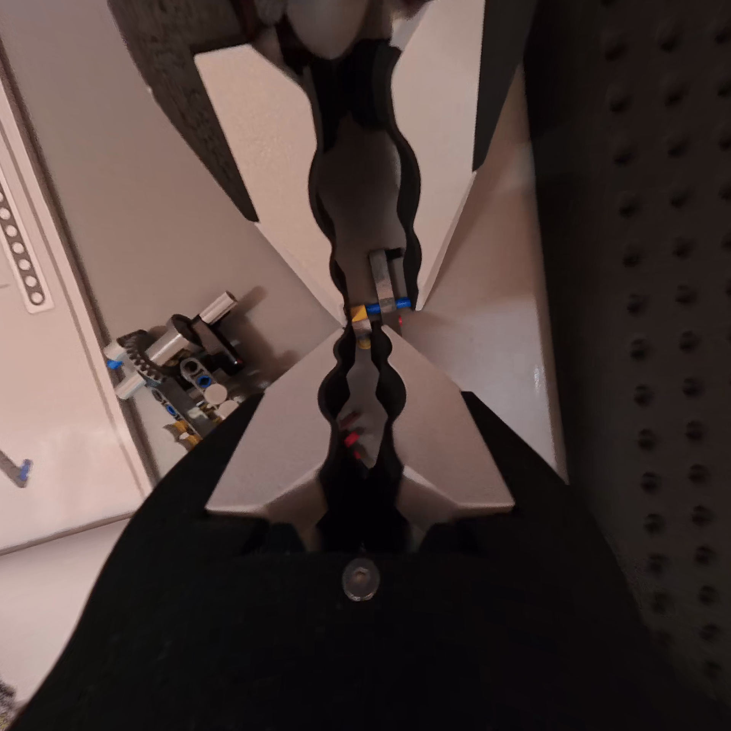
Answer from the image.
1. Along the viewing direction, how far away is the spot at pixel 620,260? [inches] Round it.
around 5 inches
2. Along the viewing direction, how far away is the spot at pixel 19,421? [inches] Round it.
around 6 inches
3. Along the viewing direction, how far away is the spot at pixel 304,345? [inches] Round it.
around 6 inches
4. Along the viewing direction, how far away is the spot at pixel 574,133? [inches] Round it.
around 5 inches
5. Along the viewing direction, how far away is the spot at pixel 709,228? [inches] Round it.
around 5 inches
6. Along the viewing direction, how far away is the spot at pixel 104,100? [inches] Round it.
around 6 inches
